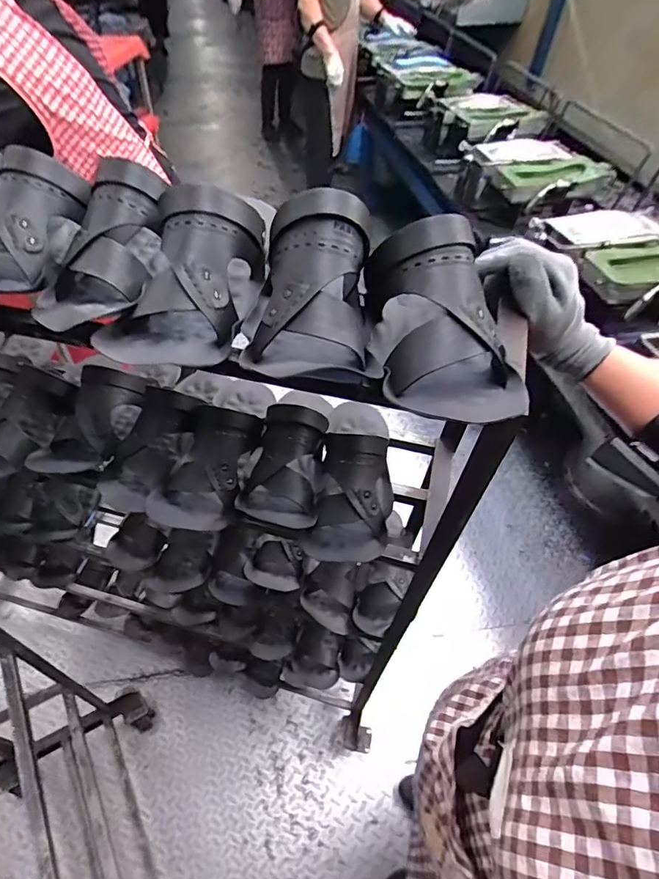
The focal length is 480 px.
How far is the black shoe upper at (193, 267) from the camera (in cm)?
40.9
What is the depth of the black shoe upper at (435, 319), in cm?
36.3
